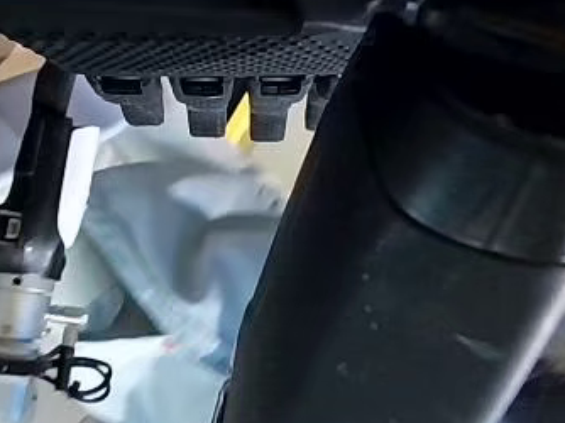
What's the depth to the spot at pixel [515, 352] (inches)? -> Roughly 3.0 inches from the viewpoint.
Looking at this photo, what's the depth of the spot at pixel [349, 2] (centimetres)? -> 6.2 centimetres or so.
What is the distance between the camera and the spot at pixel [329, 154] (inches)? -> Estimated at 2.8 inches.
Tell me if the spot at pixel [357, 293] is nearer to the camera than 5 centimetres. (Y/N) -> N
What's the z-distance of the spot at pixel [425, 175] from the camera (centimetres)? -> Roughly 6.4 centimetres.
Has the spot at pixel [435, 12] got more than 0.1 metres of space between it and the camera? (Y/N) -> N
